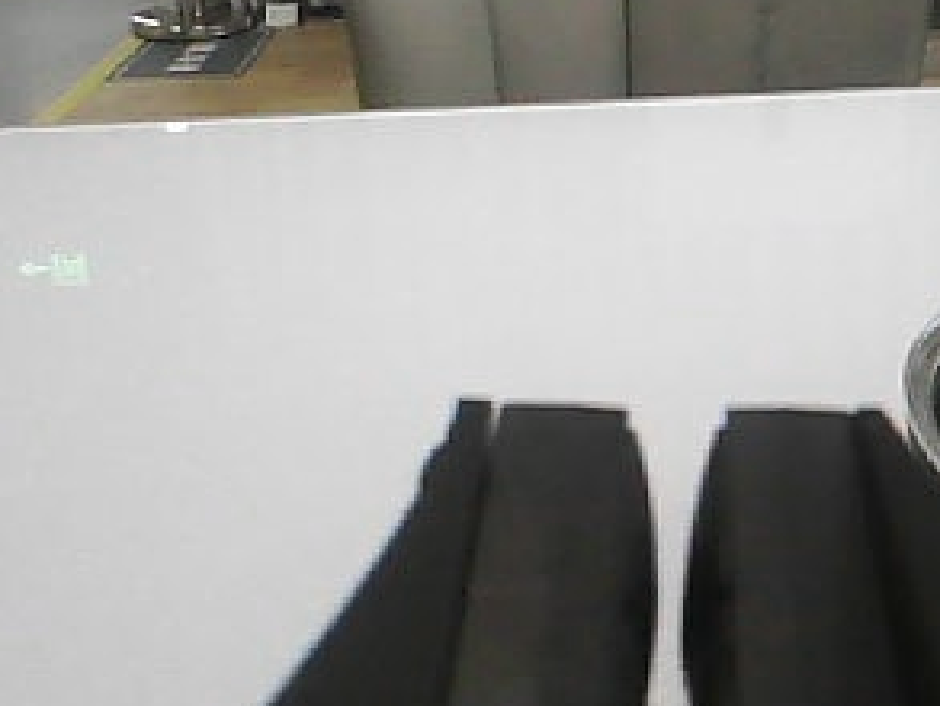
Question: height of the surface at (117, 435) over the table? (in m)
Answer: 0.000 m

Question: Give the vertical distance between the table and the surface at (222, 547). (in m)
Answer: 0.000 m

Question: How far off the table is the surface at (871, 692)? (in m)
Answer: 0.211 m

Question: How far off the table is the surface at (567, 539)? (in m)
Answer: 0.215 m

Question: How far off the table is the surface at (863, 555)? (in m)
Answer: 0.212 m

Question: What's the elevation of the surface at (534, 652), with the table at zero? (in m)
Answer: 0.215 m

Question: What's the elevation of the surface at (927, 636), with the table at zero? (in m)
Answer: 0.215 m

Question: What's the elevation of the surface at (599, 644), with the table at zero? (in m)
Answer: 0.214 m

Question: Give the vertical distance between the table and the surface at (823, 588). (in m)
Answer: 0.212 m

